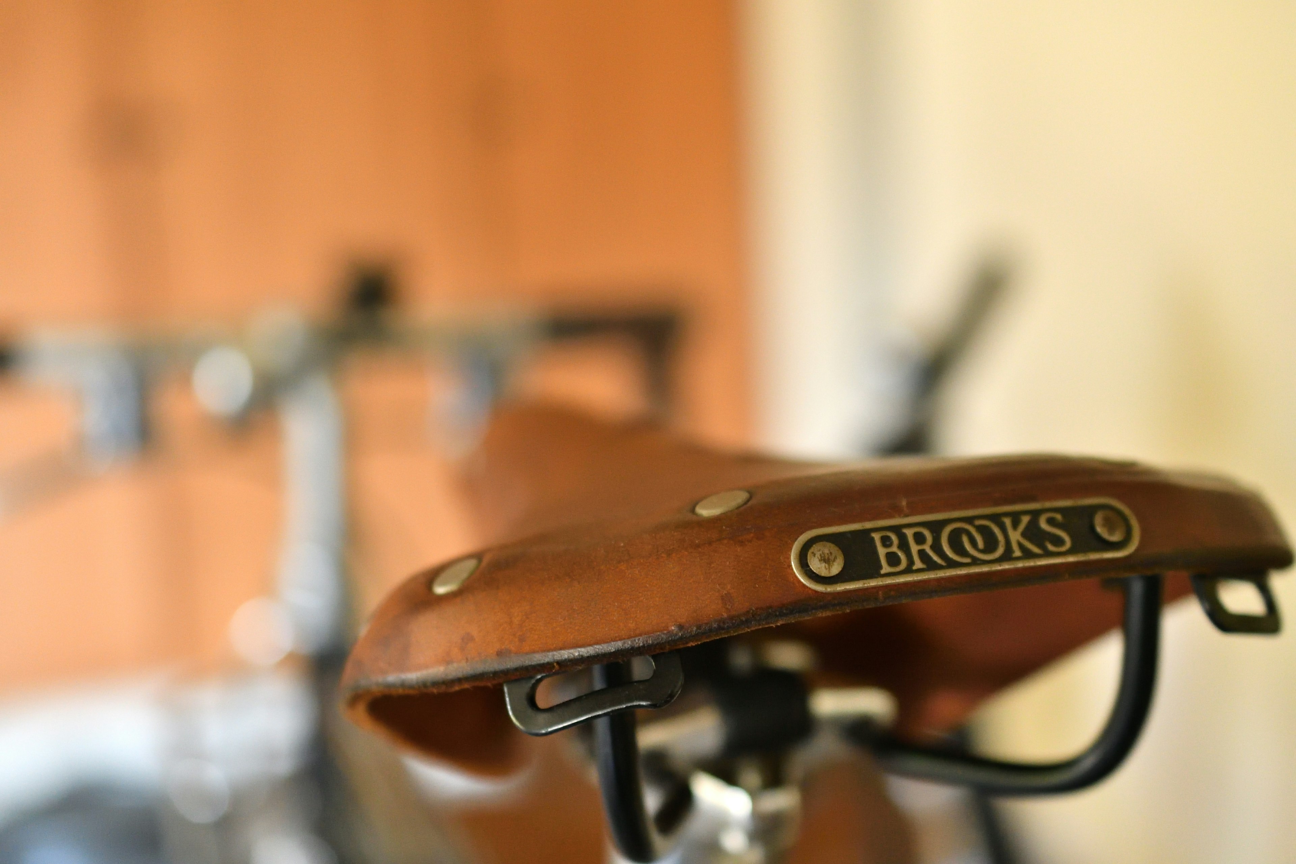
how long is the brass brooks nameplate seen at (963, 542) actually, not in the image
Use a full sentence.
The overall length of the brass brooks nameplate seen at (963, 542) works out to 2.3 inches.
